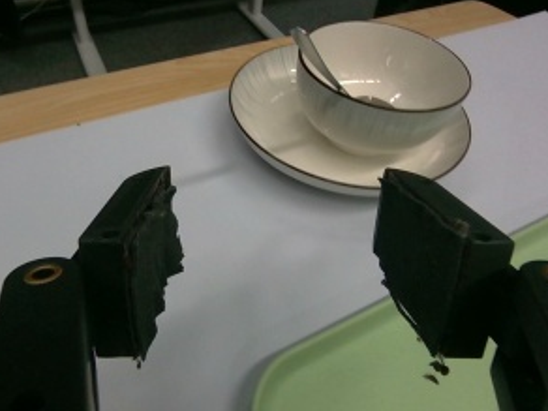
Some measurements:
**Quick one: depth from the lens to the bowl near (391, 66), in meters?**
Estimated at 0.315 m.

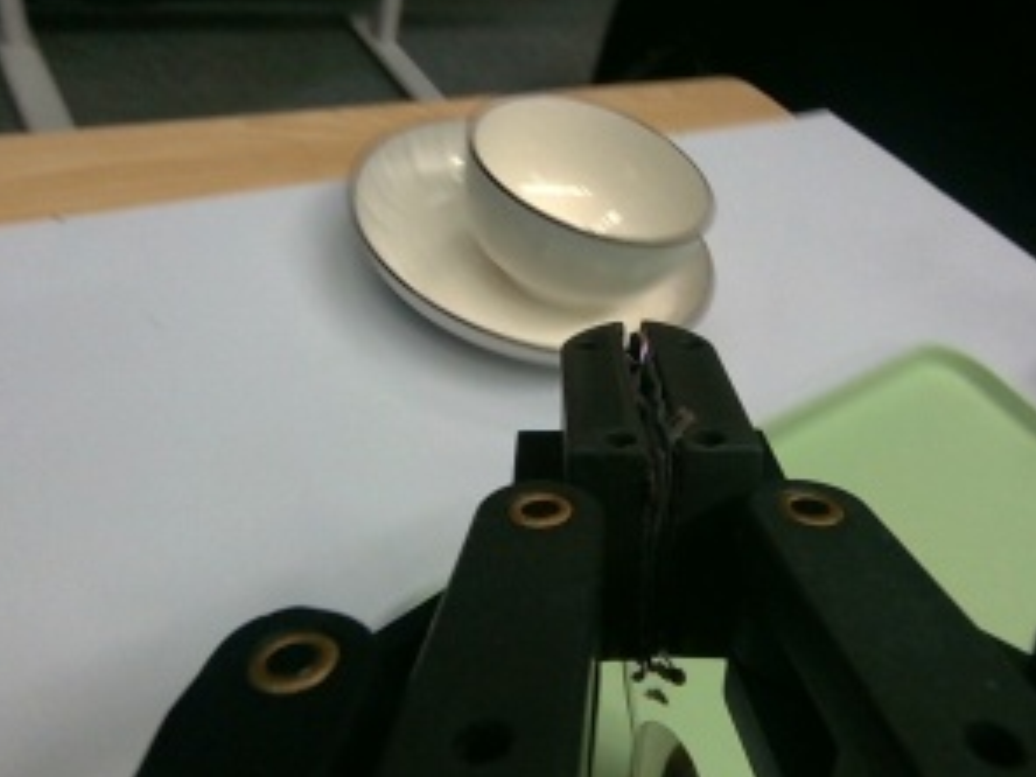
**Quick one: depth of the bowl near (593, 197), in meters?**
Estimated at 0.386 m.

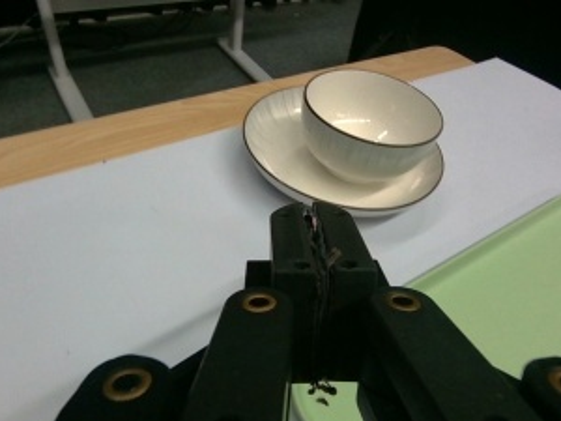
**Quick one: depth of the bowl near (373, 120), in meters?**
Estimated at 0.376 m.

